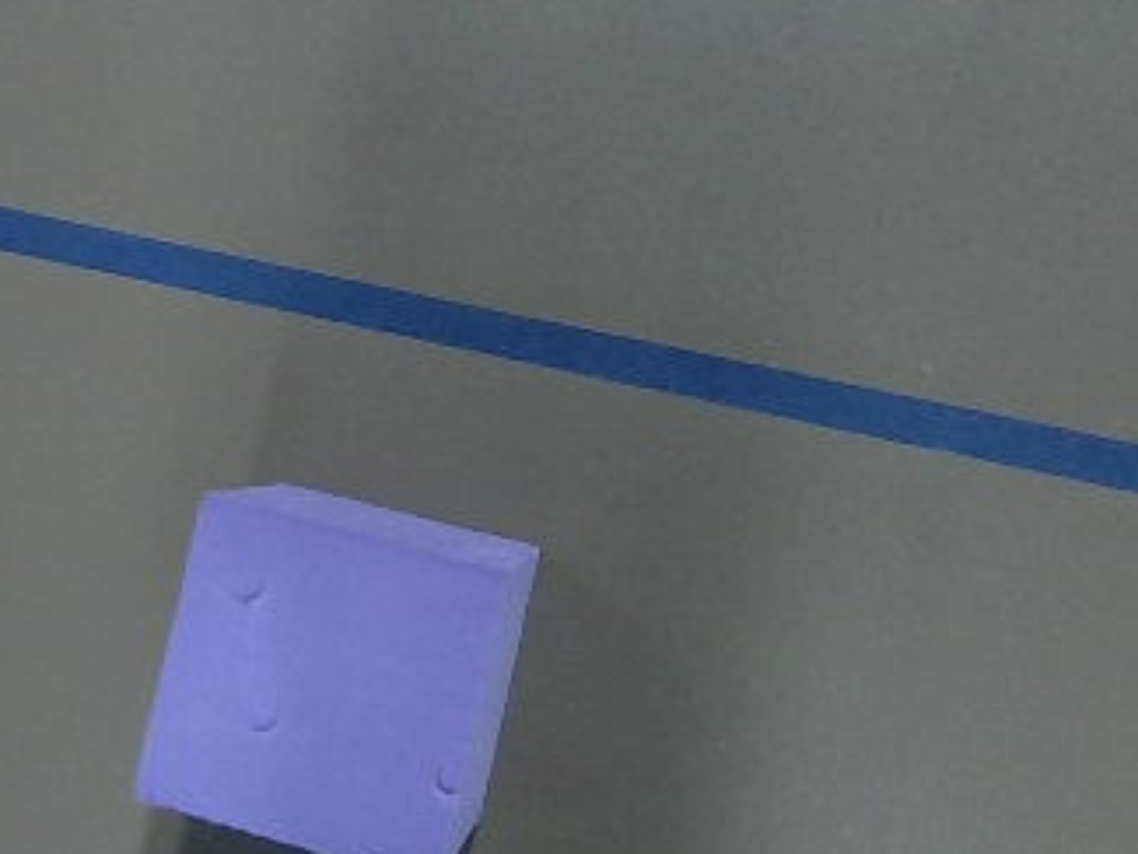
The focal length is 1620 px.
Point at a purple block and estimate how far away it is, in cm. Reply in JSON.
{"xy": [341, 642], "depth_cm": 30.3}
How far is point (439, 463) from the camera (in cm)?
36.1
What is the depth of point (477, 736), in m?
0.305
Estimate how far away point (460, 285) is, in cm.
36.2
